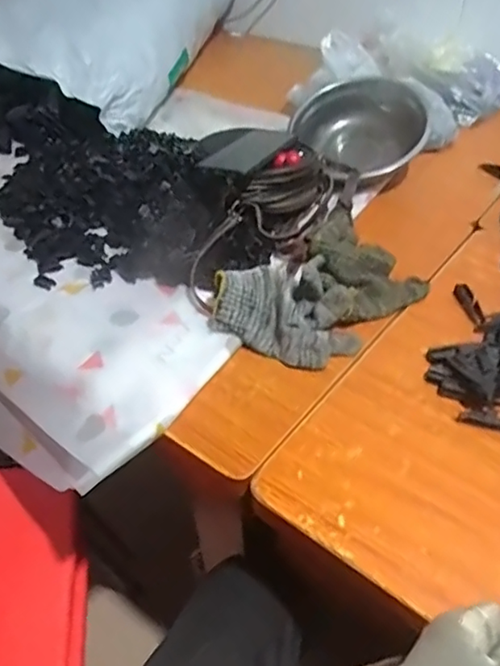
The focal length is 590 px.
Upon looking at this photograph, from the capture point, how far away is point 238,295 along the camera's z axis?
623 millimetres

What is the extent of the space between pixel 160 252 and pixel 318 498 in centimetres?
37.0

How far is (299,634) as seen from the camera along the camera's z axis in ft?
1.849

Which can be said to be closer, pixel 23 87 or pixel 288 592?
pixel 288 592

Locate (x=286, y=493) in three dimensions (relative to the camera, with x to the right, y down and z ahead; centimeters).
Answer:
(3.1, 13.5, 50.0)

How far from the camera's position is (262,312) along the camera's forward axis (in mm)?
627

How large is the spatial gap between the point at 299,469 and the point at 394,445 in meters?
0.092

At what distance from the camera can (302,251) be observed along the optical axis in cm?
69.2

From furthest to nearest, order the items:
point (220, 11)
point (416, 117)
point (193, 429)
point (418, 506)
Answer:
point (220, 11) > point (416, 117) > point (193, 429) > point (418, 506)

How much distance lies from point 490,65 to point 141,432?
0.929m

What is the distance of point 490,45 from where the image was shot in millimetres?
1066

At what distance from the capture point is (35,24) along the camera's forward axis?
3.372ft

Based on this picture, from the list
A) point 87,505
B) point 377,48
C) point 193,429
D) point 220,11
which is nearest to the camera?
point 193,429

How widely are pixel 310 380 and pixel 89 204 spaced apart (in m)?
0.420

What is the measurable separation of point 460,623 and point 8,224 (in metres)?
0.712

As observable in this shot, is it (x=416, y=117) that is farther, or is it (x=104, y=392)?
(x=416, y=117)

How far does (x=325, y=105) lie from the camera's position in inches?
34.68

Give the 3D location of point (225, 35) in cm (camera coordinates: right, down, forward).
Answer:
(-5.7, -69.1, 133.4)

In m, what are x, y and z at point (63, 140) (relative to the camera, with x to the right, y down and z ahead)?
(-0.308, -0.318, 0.958)

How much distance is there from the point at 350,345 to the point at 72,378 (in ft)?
0.955

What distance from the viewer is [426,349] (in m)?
0.615

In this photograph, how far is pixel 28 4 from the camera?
1032 mm

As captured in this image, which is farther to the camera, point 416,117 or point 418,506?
point 416,117
